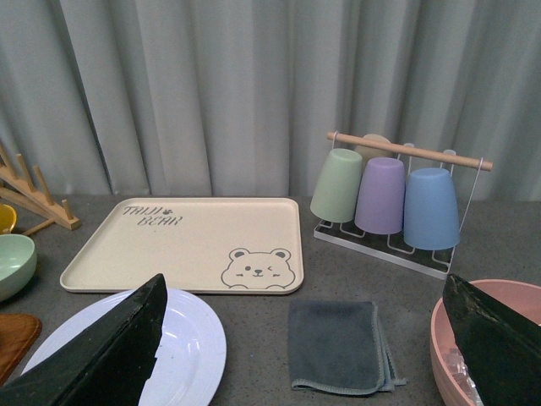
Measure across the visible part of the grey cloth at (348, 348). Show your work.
True size ≈ 12.3 cm
Edge pixels: (287, 348), (388, 348)
Size in the image = 388 - 287 = 101 px
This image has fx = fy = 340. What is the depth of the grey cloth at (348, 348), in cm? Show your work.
Depth = focal length · true size / size in the image = 340 · 12.3 / 101 = 41.4 cm
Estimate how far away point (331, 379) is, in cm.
37.5
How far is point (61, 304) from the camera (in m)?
0.490
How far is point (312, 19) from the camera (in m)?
0.594
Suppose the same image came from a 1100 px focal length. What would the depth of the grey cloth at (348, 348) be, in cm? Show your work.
Depth = focal length · true size / size in the image = 1100 · 12.3 / 101 = 134.0 cm
